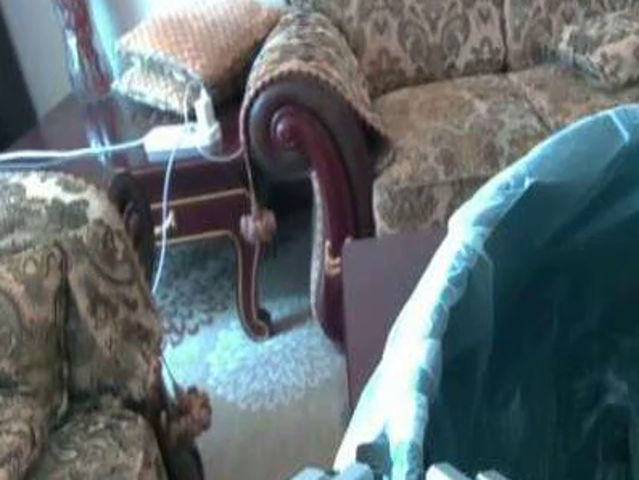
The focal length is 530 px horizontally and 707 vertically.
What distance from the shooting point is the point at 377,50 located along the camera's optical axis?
1851 mm

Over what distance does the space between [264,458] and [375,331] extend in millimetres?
673

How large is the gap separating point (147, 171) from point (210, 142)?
18.4 cm

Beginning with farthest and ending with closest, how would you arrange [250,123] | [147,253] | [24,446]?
[250,123], [147,253], [24,446]

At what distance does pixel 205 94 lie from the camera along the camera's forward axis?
60.19 inches

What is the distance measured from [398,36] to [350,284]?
43.49 inches

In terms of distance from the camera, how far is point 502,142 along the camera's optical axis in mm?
1402

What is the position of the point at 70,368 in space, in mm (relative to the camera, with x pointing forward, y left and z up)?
(898, 413, -161)

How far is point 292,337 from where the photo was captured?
1687 millimetres

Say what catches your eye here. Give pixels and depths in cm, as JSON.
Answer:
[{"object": "side table", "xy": [189, 166], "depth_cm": 150.3}, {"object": "pale plastic liner", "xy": [615, 310], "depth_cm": 25.8}]

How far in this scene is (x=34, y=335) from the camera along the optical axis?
85.7 centimetres

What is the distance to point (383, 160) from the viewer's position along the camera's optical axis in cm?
145.9

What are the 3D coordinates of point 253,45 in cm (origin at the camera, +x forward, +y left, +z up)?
(179.0, 21.3, 48.2)

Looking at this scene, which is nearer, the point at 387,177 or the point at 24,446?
the point at 24,446

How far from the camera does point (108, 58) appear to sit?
2.079 m

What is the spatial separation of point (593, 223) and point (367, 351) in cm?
56.6

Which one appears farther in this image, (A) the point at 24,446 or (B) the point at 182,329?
(B) the point at 182,329

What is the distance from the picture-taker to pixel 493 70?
1.862 m
